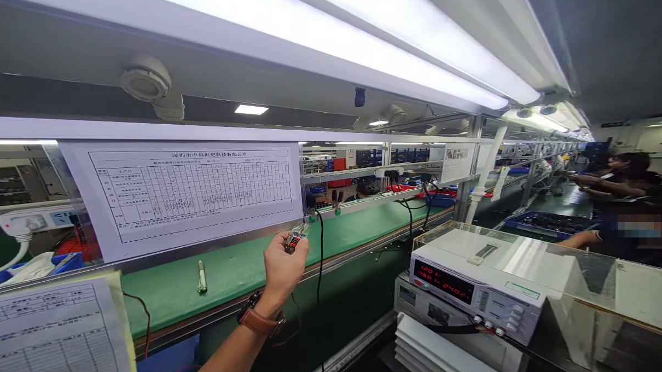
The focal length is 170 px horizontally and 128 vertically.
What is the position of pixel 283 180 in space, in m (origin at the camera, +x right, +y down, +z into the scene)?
(-0.091, -0.013, 0.316)

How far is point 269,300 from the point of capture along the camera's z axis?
240 millimetres

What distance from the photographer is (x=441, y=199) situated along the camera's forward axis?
101.9 cm

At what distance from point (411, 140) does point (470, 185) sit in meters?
0.537

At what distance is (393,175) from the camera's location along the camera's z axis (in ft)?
2.708

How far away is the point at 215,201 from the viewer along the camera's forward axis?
0.815ft

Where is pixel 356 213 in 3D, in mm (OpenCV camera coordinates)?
(129, 198, 968)

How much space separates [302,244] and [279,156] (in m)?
0.213

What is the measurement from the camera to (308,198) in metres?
0.357

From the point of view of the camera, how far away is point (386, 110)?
853mm

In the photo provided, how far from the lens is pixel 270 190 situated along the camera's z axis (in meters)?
0.302

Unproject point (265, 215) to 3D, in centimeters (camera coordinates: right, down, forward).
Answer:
(-12.2, 7.3, 30.4)

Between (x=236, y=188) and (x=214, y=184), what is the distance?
3.5 centimetres

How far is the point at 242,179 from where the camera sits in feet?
0.879

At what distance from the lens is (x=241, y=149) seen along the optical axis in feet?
0.835
